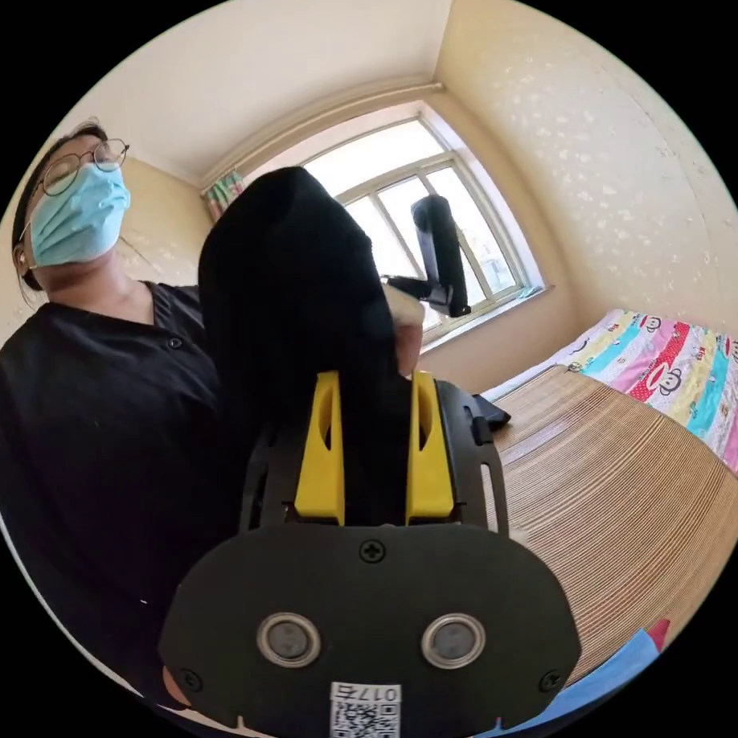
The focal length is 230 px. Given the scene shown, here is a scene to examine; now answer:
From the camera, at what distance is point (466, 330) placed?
1763 millimetres

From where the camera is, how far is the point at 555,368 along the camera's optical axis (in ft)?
3.812

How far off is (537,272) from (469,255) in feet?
2.234

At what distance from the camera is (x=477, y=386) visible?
73.76 inches

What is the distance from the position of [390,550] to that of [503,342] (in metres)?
2.123

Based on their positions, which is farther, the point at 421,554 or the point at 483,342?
the point at 483,342

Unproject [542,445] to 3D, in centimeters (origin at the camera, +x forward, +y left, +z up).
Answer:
(77.1, -75.2, -32.4)

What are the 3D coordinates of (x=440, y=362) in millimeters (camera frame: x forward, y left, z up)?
(1876, -617, 54)

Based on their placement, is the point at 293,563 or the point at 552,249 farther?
the point at 552,249

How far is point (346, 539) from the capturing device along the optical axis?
45 millimetres

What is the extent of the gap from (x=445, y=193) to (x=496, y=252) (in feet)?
2.614

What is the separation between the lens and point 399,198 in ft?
6.167

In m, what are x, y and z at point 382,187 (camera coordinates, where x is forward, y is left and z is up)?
(1.853, -0.135, 1.822)

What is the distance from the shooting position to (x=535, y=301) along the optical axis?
1.693 metres

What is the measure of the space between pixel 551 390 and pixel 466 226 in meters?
1.779

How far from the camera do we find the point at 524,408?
1041 mm

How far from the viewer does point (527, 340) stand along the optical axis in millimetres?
1757

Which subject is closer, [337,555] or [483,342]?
[337,555]

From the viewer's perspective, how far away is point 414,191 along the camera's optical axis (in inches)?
73.12

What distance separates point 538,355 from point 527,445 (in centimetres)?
137.5

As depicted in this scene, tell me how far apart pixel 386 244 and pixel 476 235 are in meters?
0.934
